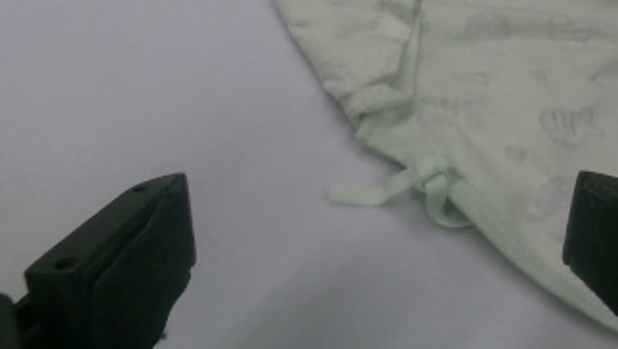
- Give me the range from the camera to the point at 216,4.
- About 9.3 inches.
- At what distance from the camera does the point at 329,180 appear?
- The camera is 6.5 inches from the point at 329,180.
- Assess if the point at 615,309 is at a larger distance from the camera than the point at 309,252. Answer yes or no.
- no
- Find the depth of the point at 615,189.
- 3.0 inches from the camera.
- Looking at this photo, what's the depth of the point at 592,96?
- About 7.3 inches from the camera.
- Estimate depth: the point at 258,328.
- I'd say 5.3 inches.
